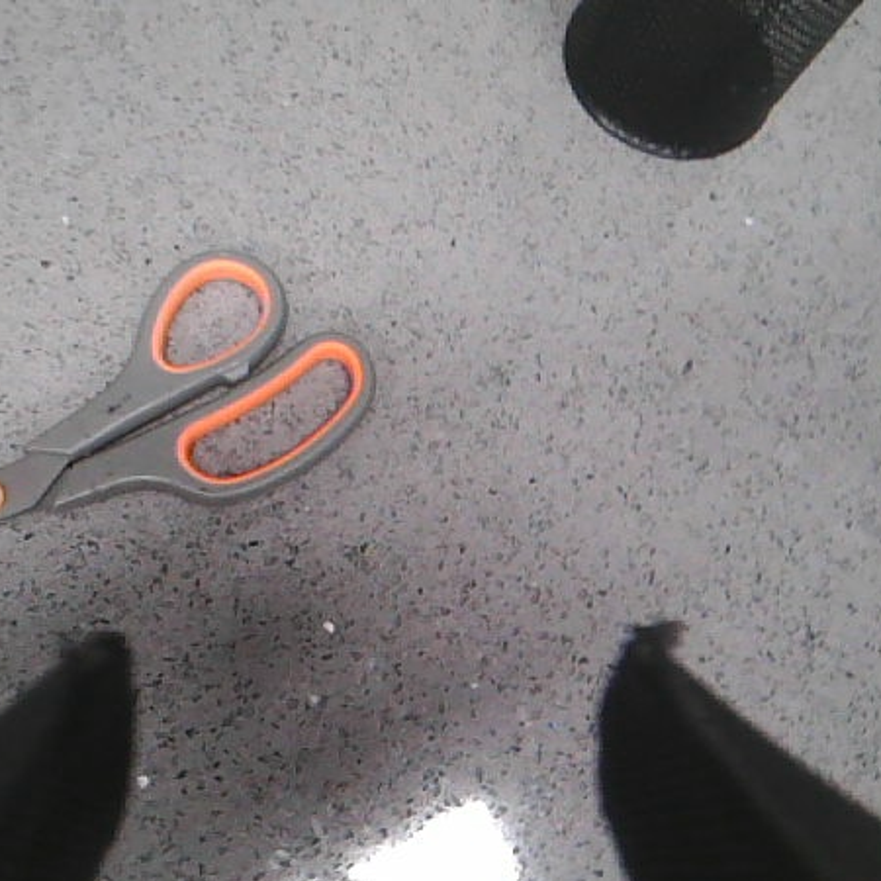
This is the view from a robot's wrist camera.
Determine if the scissors is positioned left of the end effector.

Yes.

remaining end effector advance to the scissors? Use centimetres. No need to be exact. Use a full sentence.

The forward distance from the fingertips along the gripper's axis to the scissors is 18cm.

